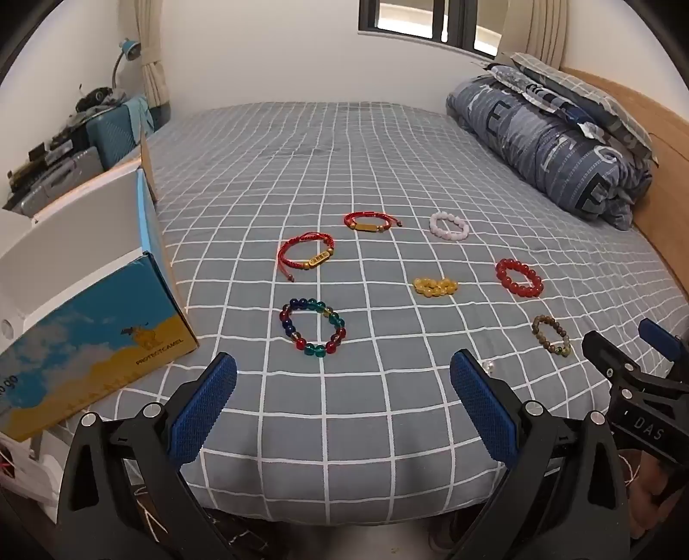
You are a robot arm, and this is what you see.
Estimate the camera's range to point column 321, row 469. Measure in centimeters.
~15.4 centimetres.

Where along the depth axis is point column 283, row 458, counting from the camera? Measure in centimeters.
~15.7 centimetres.

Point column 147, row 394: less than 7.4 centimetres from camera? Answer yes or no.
No.

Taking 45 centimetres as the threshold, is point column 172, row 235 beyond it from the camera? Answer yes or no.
No.

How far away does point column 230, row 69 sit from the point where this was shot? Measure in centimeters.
~85.1 centimetres.

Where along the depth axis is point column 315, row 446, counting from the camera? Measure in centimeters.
~16.6 centimetres.

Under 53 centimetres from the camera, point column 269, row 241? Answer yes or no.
Yes.

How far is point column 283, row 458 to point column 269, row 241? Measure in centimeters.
~25.9 centimetres.

